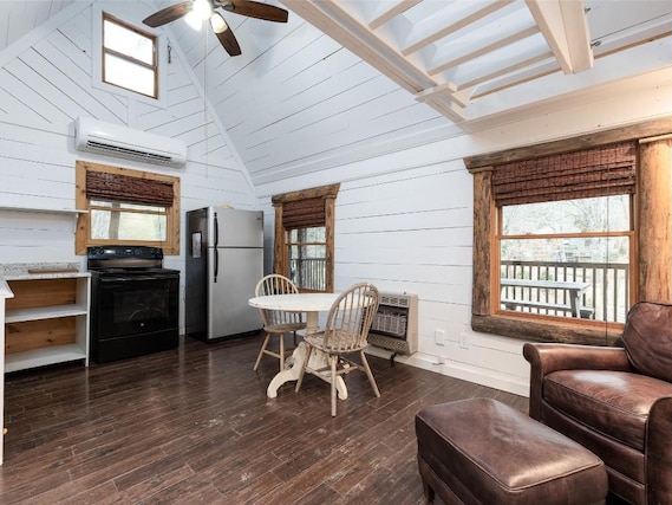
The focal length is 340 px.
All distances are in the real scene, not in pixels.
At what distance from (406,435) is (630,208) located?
2.19 metres

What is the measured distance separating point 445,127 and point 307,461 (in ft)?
9.32

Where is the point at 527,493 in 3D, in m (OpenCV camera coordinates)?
(0.61, 0.77, 1.06)

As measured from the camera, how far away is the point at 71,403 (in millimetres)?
2521

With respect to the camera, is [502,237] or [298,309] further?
[502,237]

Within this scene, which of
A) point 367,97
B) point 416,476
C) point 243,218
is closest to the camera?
point 416,476

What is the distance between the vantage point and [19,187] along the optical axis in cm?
344

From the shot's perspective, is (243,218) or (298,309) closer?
(298,309)

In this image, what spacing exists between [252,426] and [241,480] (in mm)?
516

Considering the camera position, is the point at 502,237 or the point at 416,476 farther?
the point at 502,237

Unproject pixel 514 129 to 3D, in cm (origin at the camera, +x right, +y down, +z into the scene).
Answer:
(147, -101, 274)

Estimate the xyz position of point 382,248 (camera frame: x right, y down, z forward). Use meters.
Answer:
(0.51, -0.04, 3.68)

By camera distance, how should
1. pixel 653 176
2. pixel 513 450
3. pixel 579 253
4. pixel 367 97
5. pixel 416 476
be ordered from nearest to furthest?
pixel 513 450, pixel 416 476, pixel 653 176, pixel 579 253, pixel 367 97

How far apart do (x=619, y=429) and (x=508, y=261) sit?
167 centimetres

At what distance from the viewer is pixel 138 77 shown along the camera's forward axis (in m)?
4.26

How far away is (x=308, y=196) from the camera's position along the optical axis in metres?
4.44

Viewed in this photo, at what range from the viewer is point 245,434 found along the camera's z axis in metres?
2.11

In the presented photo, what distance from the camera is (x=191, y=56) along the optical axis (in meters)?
4.34

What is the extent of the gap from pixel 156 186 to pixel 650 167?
4.84 m

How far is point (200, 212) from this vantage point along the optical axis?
429 cm

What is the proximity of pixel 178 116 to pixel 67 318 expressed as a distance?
278cm

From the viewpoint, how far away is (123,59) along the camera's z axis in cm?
416

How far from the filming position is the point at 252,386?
2847mm
